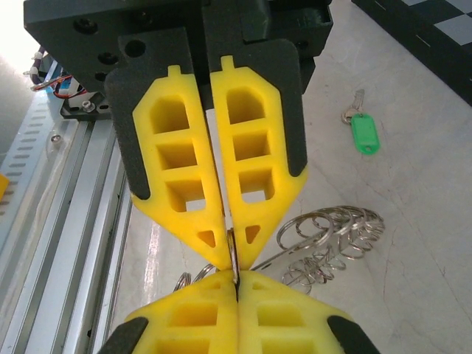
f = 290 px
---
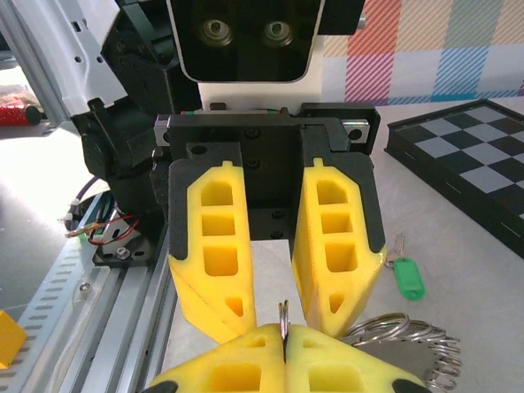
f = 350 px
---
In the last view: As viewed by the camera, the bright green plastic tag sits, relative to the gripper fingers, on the right.
